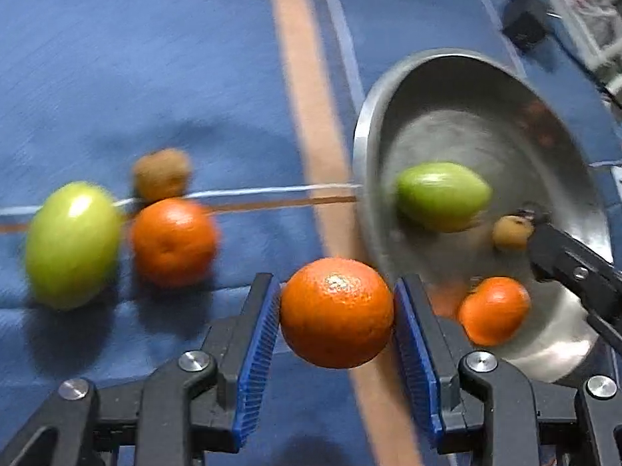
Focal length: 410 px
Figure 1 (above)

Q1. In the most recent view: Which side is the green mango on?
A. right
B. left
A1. A

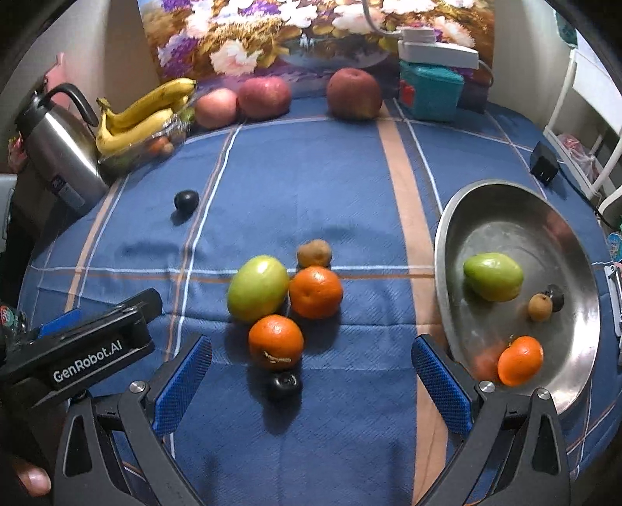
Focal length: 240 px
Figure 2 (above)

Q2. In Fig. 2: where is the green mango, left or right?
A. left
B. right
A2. B

